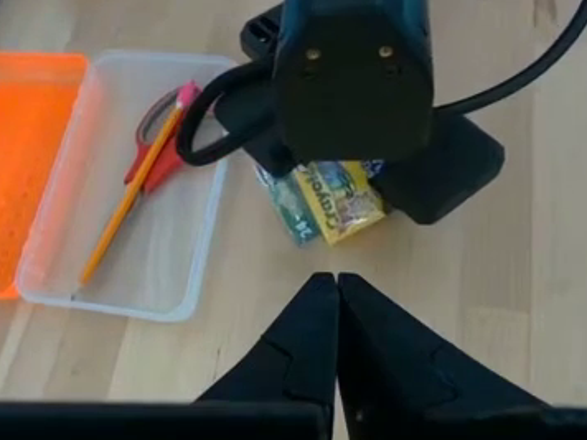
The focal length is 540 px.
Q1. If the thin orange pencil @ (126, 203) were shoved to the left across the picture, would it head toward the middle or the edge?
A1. The edge.

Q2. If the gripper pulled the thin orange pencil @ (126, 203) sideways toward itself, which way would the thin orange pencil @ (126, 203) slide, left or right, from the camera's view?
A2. Right.

